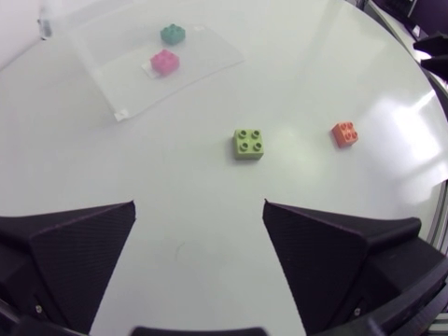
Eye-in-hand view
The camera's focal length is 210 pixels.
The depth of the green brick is 24 centimeters.
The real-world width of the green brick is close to 3 centimeters.
